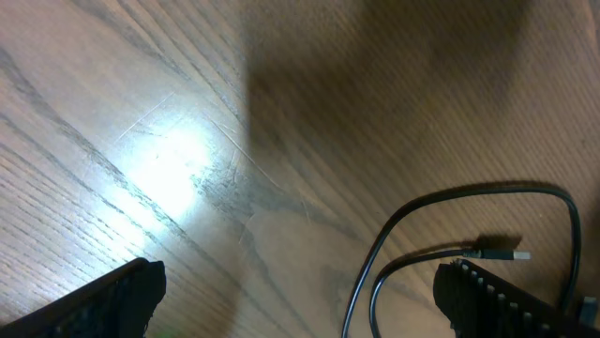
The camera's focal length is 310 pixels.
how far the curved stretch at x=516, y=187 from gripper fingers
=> 181 mm
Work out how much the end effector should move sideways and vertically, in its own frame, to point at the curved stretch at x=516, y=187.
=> 144 mm to the right, then 28 mm down
